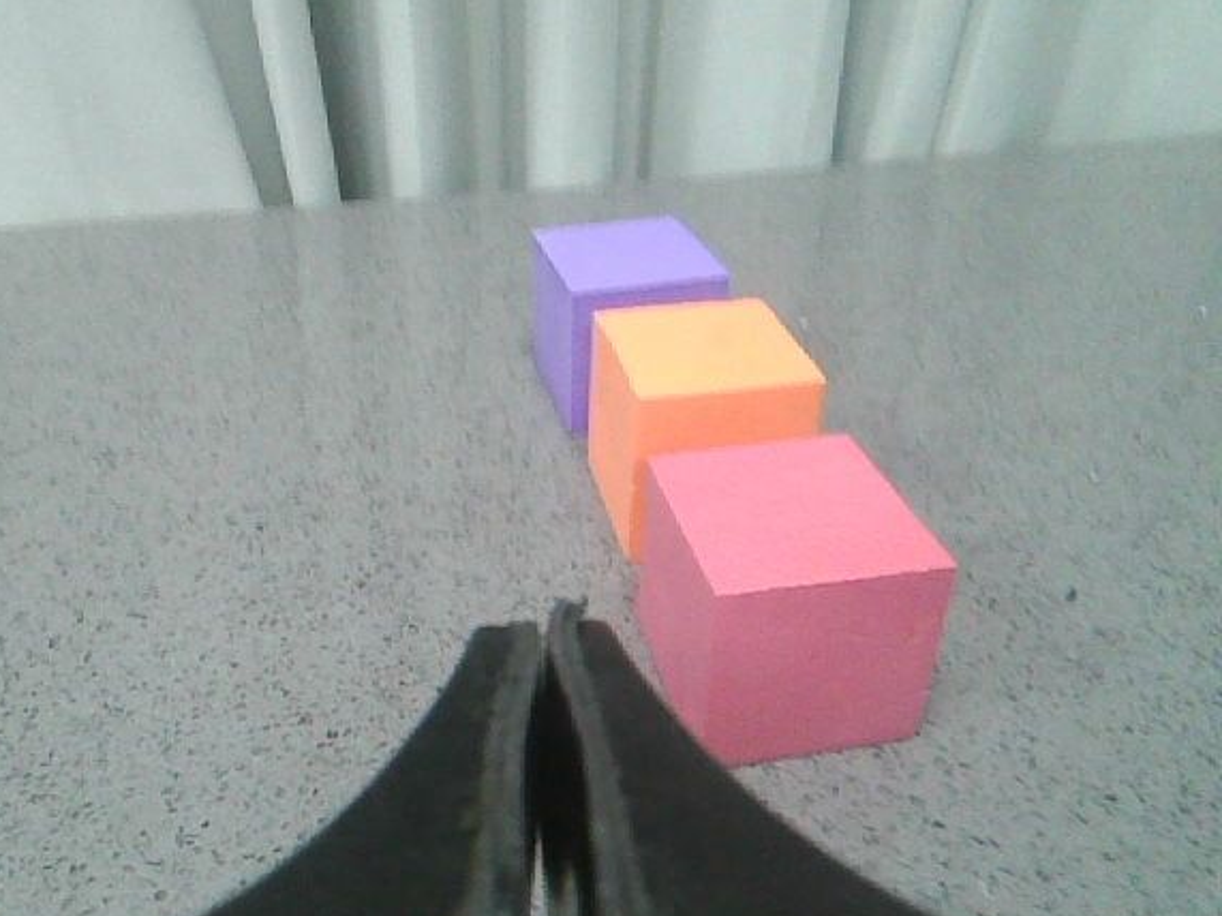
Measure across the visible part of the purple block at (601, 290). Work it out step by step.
Physical span ≈ 7.7 cm
Endpoints: (536, 353), (675, 220)
Span in pixels = sqrt((675 - 536)^2 + (353 - 220)^2) = 192 px
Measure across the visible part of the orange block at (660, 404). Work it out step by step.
Physical span ≈ 8.0 cm
Endpoints: (588, 457), (777, 321)
Span in pixels = sqrt((777 - 588)^2 + (457 - 321)^2) = 233 px
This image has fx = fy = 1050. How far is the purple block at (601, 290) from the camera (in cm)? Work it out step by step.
Distance = focal length * physical span / span in pixels = 1050 * 7.7 / 192 = 42.1 cm
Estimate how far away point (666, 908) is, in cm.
6.3
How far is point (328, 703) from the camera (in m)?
0.286
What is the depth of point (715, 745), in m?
0.263
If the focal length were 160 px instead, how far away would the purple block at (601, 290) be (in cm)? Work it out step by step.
Distance = focal length * physical span / span in pixels = 160 * 7.7 / 192 = 6.4 cm
